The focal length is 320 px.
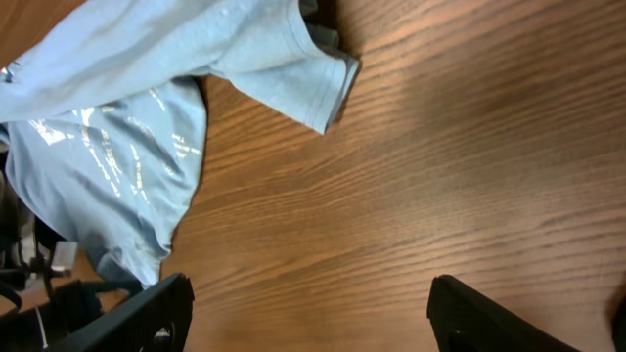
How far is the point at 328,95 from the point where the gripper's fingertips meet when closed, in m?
0.163

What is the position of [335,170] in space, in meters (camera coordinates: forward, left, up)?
(0.275, -0.021, 0.004)

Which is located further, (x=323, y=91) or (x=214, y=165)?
(x=214, y=165)

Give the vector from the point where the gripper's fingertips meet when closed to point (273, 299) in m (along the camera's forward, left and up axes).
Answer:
(0.289, 0.044, -0.117)

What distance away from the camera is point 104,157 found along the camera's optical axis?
1.328ft

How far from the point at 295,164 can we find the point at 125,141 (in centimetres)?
22.4

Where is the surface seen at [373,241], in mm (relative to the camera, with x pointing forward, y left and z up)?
(289, -57, -60)

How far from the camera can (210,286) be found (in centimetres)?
42.8

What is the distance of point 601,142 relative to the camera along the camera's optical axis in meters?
0.191

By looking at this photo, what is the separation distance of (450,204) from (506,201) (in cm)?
3.7

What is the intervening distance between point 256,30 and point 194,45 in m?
0.062

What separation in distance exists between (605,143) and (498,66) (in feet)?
0.256

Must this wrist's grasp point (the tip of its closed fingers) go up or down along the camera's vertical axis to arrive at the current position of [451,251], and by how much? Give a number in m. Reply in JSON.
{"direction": "down", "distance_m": 0.029}

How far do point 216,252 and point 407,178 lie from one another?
0.255 meters

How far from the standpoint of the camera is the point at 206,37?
0.775ft

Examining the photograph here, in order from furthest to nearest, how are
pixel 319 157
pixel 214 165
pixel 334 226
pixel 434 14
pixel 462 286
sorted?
1. pixel 214 165
2. pixel 334 226
3. pixel 319 157
4. pixel 434 14
5. pixel 462 286

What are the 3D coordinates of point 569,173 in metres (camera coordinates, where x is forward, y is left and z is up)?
(0.204, -0.168, 0.001)

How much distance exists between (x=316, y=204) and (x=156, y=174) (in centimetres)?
20.6

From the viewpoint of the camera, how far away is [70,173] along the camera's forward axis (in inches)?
17.60

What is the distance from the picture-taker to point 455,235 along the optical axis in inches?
9.99

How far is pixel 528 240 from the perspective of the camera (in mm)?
232

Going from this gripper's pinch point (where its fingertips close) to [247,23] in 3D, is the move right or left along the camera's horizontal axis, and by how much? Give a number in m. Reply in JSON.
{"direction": "left", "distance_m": 0.043}

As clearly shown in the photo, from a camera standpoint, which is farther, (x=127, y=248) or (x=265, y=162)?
(x=127, y=248)

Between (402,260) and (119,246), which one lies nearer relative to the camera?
(402,260)

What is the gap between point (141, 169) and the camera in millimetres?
384

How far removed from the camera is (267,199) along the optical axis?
321 millimetres

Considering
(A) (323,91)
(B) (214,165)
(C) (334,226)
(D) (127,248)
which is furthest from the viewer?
(D) (127,248)
